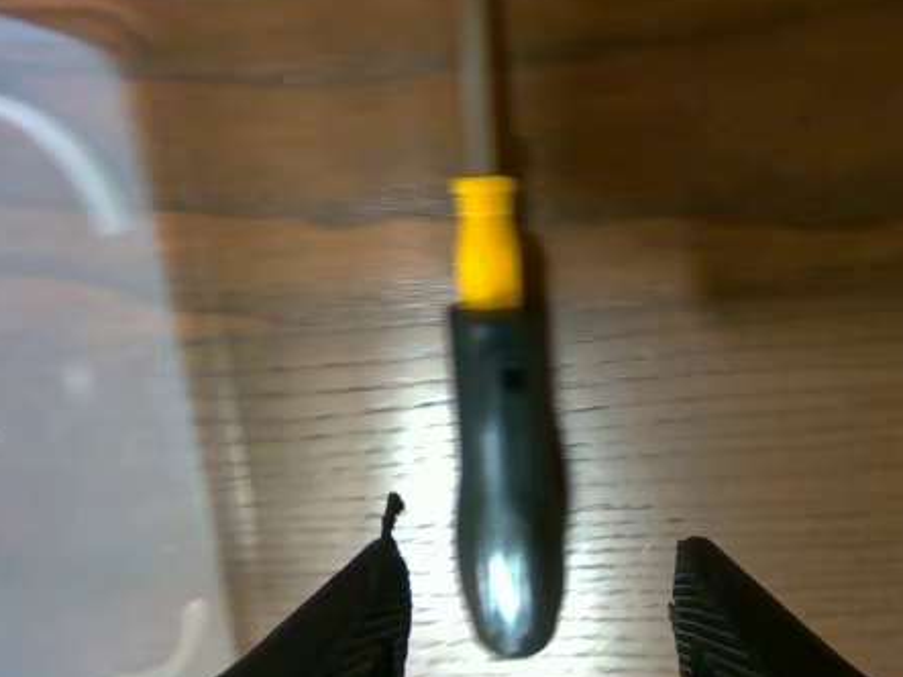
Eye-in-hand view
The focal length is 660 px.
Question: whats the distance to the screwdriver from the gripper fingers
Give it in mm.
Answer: 35

